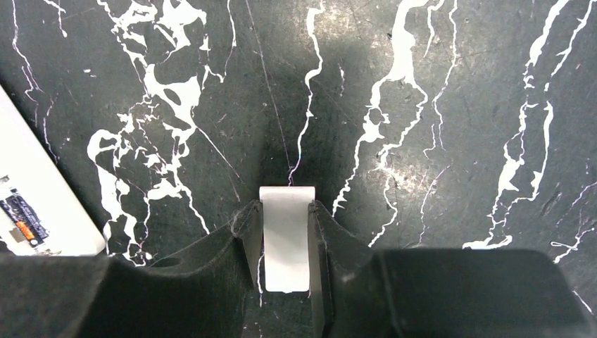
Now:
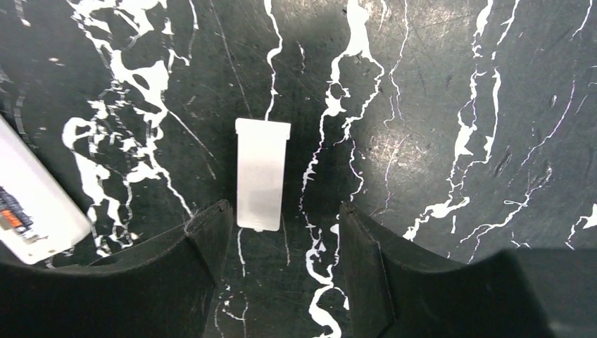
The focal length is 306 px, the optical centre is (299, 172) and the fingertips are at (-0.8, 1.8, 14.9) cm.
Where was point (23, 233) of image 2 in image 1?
[36, 246]
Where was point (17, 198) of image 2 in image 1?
[34, 209]
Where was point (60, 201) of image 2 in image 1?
[78, 215]
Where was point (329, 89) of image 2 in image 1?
[368, 113]
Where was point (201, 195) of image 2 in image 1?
[223, 217]
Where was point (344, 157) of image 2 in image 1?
[378, 186]
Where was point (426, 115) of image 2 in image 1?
[469, 146]
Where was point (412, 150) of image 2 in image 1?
[452, 182]
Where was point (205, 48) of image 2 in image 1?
[242, 66]
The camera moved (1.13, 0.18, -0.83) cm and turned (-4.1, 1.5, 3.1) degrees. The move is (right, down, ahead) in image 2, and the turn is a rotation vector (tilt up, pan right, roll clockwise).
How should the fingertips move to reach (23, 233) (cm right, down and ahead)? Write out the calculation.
Match in image 1: (36, 246)
Lens distortion: small
Without the rotation = (36, 246) rotated by (4.1, -1.5, -3.1) degrees = (30, 239)
Disparity in x = 30 - 23 = 7 px, too small to triangulate
Depth by eye: about 16.6 cm
Right of the camera: about -15.2 cm
Down from the camera: about 3.4 cm
From the fingertips = (right, down, depth) - fingertips = (-15.2, 3.4, 16.6) - (-0.8, 1.8, 14.9) = (-14.4, 1.6, 1.7) cm
Between the fingers? no
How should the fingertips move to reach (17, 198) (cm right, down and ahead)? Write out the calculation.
Match in image 1: (34, 209)
Lens distortion: small
Without the rotation = (34, 209) rotated by (4.1, -1.5, -3.1) degrees = (24, 202)
Disparity in x = 24 - 17 = 7 px, too small to triangulate
Depth by eye: about 15.7 cm
Right of the camera: about -14.7 cm
Down from the camera: about 1.4 cm
From the fingertips = (right, down, depth) - fingertips = (-14.7, 1.4, 15.7) - (-0.8, 1.8, 14.9) = (-13.9, -0.4, 0.8) cm
Between the fingers? no
